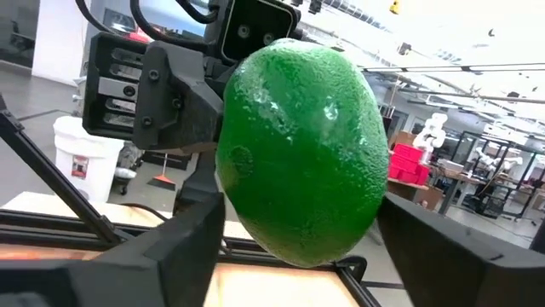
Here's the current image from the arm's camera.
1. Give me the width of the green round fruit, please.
5.7 cm
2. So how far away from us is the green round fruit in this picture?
8.1 cm
